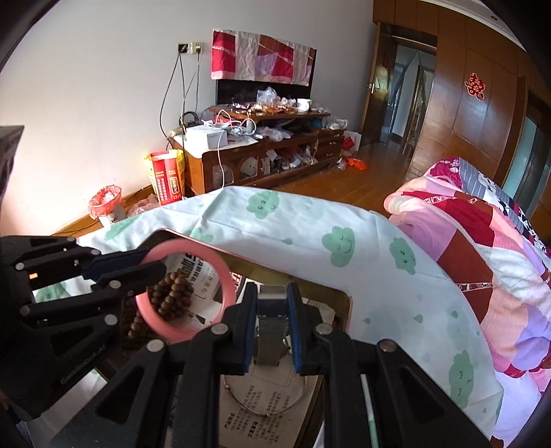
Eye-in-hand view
Which is nearer to the camera, would you say: the shallow tray at (348, 303) or the cluttered wooden TV cabinet at (262, 151)?
Options: the shallow tray | the cluttered wooden TV cabinet
Answer:
the shallow tray
Along the viewing direction, how far away is the spot at (386, 101)?
Options: 104 inches | 56 inches
Answer:
104 inches
Pick the nearer of the red box at (167, 178) and the beads at (172, 293).
Options: the beads | the red box
Answer:
the beads
